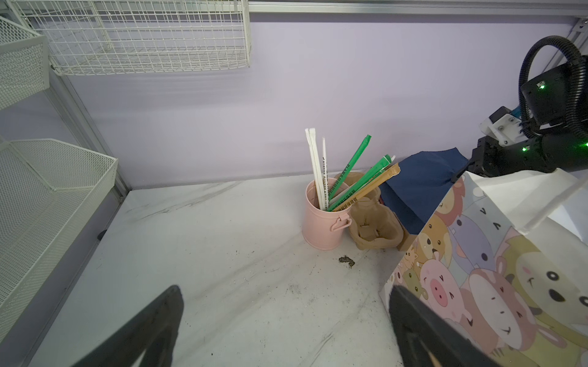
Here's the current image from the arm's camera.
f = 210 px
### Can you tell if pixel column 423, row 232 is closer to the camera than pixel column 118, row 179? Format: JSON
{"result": true}

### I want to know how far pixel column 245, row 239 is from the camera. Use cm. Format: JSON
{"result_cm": 46.1}

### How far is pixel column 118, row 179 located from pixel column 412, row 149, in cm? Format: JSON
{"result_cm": 87.4}

